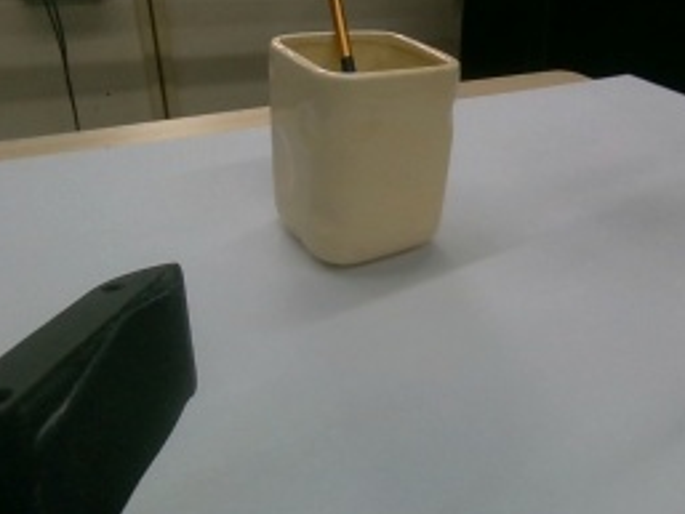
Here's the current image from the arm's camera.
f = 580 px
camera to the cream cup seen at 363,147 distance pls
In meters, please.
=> It's about 0.277 m away.
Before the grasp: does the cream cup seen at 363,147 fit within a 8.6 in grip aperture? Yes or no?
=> Yes.
